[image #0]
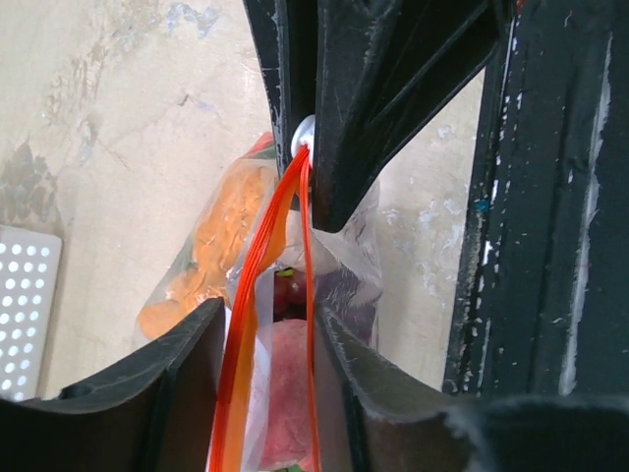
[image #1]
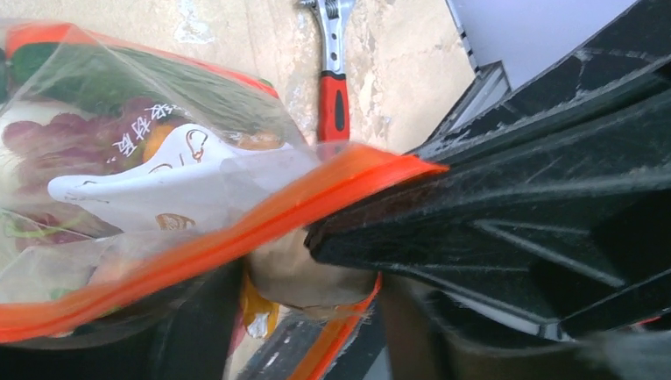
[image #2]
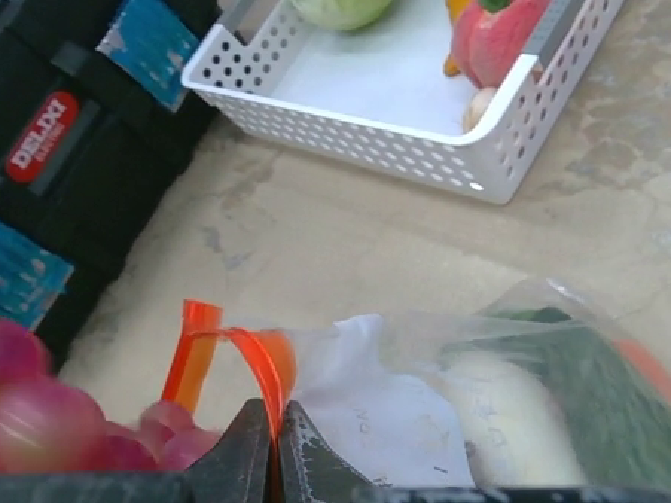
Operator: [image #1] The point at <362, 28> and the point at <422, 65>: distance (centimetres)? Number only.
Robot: 10.9
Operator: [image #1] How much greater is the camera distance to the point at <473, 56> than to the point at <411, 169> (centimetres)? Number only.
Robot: 52.1
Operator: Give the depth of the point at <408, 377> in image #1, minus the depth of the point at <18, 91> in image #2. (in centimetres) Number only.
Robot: -37.6
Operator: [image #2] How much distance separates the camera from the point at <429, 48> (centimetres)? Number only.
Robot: 52.4
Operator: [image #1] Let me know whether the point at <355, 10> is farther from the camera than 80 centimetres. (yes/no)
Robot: No
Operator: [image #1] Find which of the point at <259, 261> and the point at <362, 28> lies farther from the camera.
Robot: point at <362, 28>
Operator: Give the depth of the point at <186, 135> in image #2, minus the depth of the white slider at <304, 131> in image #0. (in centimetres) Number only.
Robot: 46.7
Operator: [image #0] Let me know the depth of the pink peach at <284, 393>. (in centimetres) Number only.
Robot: 17.2
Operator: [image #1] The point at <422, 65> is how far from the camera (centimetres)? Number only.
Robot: 49.7
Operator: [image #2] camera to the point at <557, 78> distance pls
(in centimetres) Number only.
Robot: 40.2
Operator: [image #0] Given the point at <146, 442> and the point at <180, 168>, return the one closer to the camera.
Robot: point at <146, 442>
